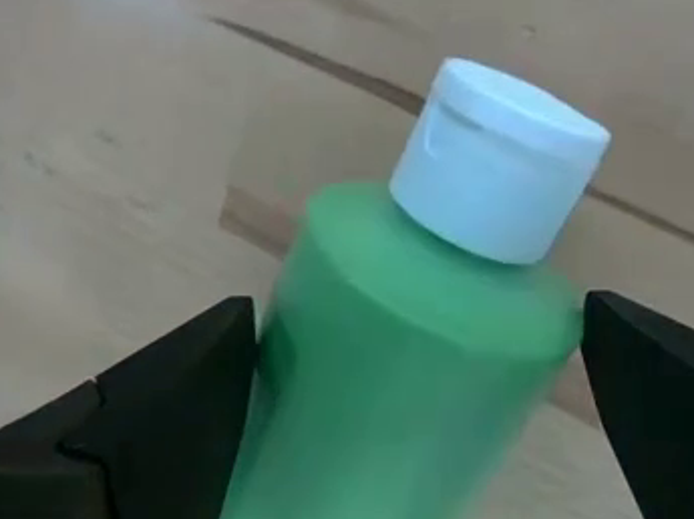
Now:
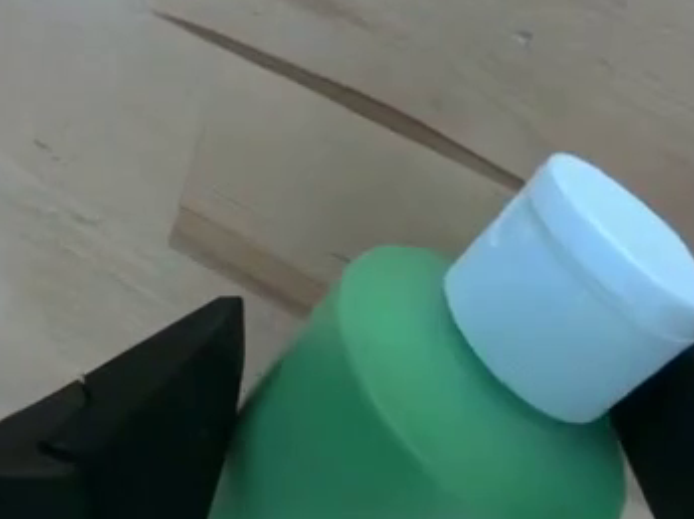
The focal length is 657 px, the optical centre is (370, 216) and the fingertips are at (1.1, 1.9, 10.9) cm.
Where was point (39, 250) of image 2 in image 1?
[97, 233]
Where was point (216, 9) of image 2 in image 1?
[261, 13]
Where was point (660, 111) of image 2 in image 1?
[646, 90]
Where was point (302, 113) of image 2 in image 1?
[333, 100]
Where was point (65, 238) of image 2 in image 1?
[122, 221]
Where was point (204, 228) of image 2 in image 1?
[254, 210]
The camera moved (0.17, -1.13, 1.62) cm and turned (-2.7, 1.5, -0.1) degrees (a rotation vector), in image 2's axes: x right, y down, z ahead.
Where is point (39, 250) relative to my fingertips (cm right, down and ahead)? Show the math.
In image 1: (97, 233)
Lens distortion: small
Without the rotation = (97, 233) rotated by (2.7, -1.5, 0.1) degrees = (77, 202)
Parallax in y = 202 - 250 = -48 px
Pixels from centre = 202 - 216 = -14 px
Depth = (focal length × move down - pixels from centre × move ahead) / parallax = (657 × (-1.13) - (-14) × 1.62) / (-48) = (-742.41 - (-22.68)) / (-48) = -719.73 / (-48) = 15.0 cm
Right of the camera = (x - centre x) × depth / focal length = (39 - 370) × 15.0 / 657 = -7.6 cm
Down from the camera = (y - centre y) × depth / focal length = (250 - 216) × 15.0 / 657 = 0.8 cm
Offset = (right, down, depth) - fingertips = (-7.6, 0.8, 15.0) - (1.1, 1.9, 10.9) = (-8.7, -1.1, 4.1) cm
Would the fingertips close on that exact spot? no
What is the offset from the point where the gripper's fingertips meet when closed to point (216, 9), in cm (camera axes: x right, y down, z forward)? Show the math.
In image 1: (261, 13)
Lens distortion: small
Without the rotation = (261, 13) rotated by (2.7, -1.5, 0.1) degrees = (242, -23)
Parallax in y = -23 - 9 = -32 px
Pixels from centre = -23 - 216 = -239 px
Depth = (focal length × move down - pixels from centre × move ahead) / parallax = (657 × (-1.13) - (-239) × 1.62) / (-32) = (-742.41 - (-387.18)) / (-32) = -355.23 / (-32) = 11.1 cm
Right of the camera = (x - centre x) × depth / focal length = (216 - 370) × 11.1 / 657 = -2.6 cm
Down from the camera = (y - centre y) × depth / focal length = (9 - 216) × 11.1 / 657 = -3.5 cm
Offset = (right, down, depth) - fingertips = (-2.6, -3.5, 11.1) - (1.1, 1.9, 10.9) = (-3.7, -5.4, 0.2) cm
Would the fingertips close on that exact spot? no
